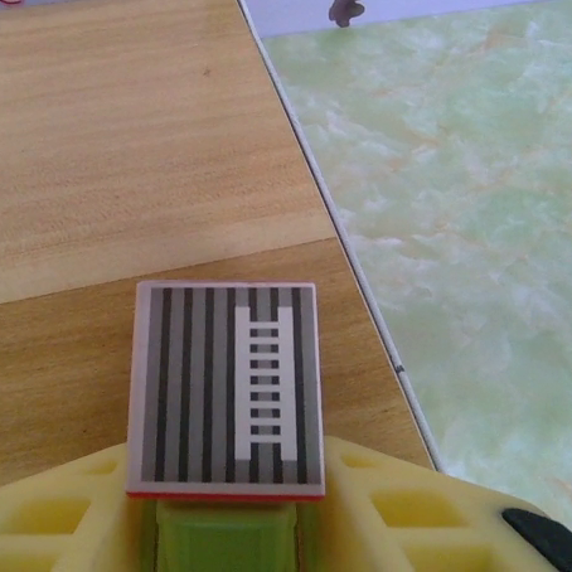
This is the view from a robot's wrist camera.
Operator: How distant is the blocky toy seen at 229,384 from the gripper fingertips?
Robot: About 1.3 in from the blocky toy seen at 229,384.
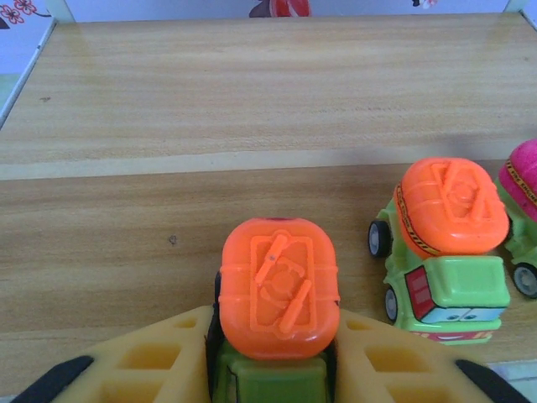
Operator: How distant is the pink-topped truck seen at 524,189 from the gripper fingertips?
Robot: About 3.4 in from the pink-topped truck seen at 524,189.
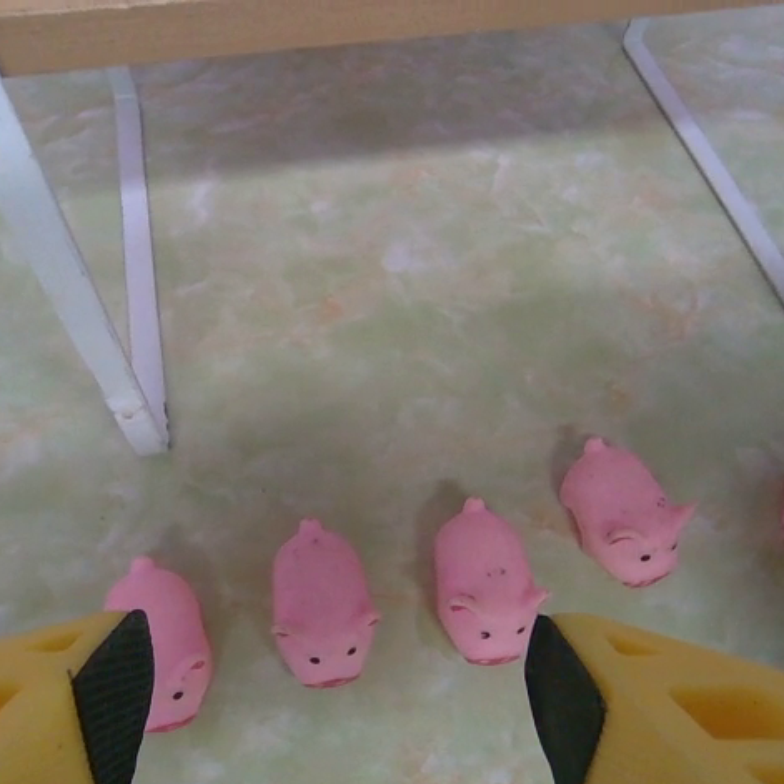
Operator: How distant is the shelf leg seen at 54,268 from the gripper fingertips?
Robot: About 4.2 in from the shelf leg seen at 54,268.
